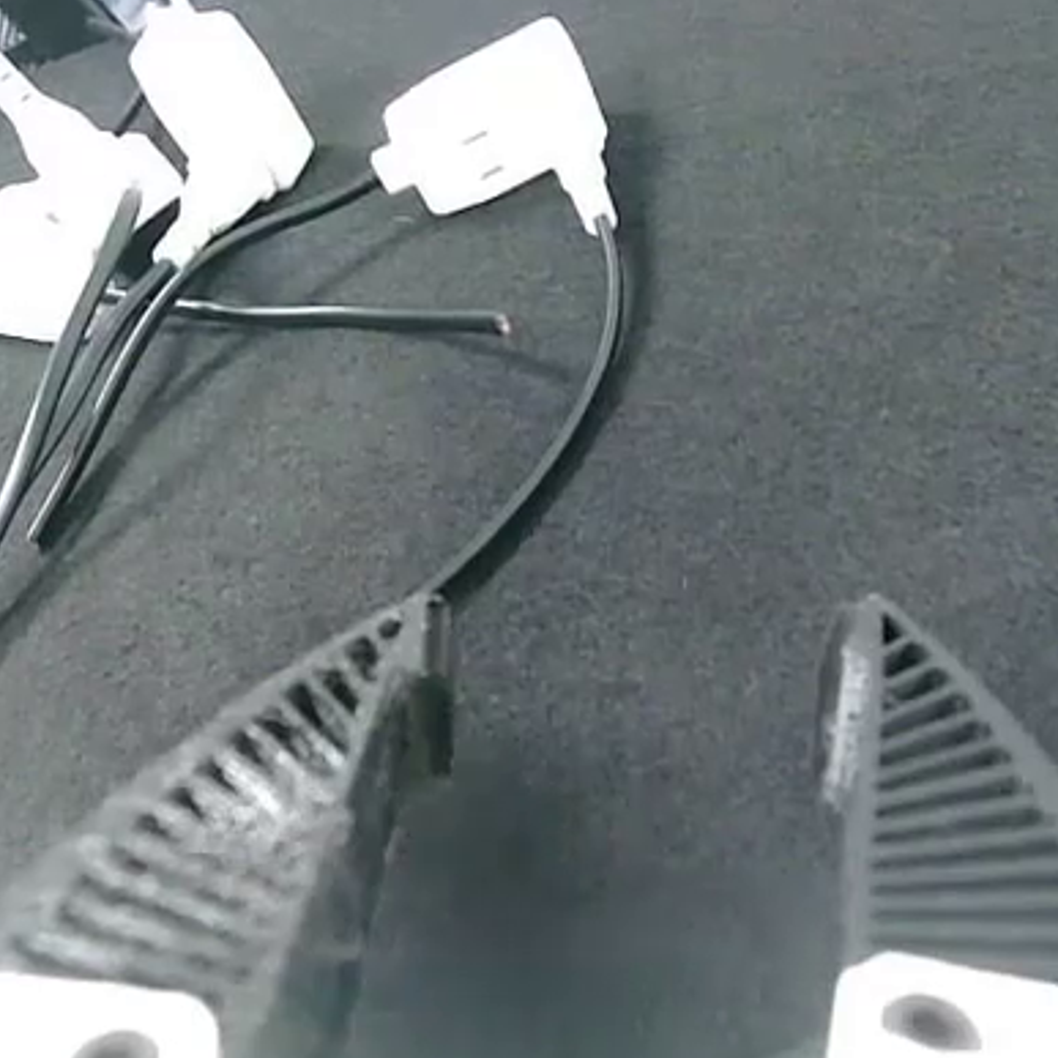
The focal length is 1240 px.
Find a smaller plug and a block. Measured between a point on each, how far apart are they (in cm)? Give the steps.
Smaller plug: at (217, 94), depth ≈ 31.3 cm
Block: at (9, 255), depth ≈ 32.4 cm
Gap in the image plane ≈ 6.9 cm
Depth gap = 32.4 − 31.3 = 1.1 cm
Total distance = √(gap in the image plane² + depth gap²) = √(6.9² + 1.1²) = 7.0 cm
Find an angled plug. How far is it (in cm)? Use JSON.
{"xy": [493, 116], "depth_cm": 28.6}
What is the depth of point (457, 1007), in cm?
19.6
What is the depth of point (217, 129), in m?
0.316
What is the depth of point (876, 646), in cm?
11.9
